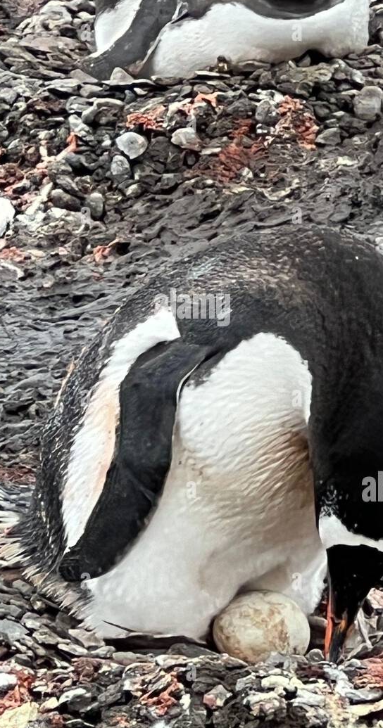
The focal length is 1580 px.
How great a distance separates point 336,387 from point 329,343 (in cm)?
10

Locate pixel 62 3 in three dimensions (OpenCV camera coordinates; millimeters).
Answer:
(-595, -1663, 7250)

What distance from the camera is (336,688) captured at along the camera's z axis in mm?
3088

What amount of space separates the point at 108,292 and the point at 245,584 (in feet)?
6.71

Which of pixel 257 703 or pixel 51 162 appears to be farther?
pixel 51 162

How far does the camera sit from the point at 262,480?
10.8 feet

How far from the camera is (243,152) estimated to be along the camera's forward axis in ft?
19.3

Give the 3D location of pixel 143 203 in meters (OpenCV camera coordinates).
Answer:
(-0.17, -0.59, 5.76)

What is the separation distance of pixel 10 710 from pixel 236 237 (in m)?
1.17

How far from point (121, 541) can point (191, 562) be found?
16 cm

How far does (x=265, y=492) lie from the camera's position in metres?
3.31

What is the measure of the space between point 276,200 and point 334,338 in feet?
8.53

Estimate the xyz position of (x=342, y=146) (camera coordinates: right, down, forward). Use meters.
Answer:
(0.57, -0.82, 5.94)

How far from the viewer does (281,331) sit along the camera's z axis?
319cm

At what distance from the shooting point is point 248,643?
3.40 meters

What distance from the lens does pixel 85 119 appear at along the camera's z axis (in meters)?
6.00

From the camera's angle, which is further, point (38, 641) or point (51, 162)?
point (51, 162)

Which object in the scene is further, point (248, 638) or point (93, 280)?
point (93, 280)

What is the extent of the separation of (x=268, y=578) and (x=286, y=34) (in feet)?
10.7

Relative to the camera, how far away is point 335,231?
3349 millimetres

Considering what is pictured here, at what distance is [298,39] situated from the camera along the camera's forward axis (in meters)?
6.27
